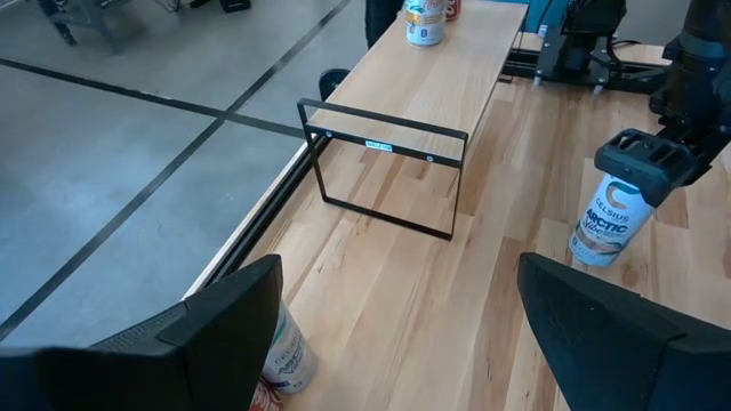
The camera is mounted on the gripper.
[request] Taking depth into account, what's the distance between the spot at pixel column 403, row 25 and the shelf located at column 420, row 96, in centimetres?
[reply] 20.1 cm
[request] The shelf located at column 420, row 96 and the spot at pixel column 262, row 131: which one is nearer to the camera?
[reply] The shelf located at column 420, row 96
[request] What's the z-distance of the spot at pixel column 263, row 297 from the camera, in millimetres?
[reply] 91 mm
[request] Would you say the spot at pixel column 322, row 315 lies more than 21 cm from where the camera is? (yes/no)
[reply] Yes
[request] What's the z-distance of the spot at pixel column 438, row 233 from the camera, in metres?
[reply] 0.509 m
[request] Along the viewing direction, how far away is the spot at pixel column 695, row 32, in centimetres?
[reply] 26.2 cm
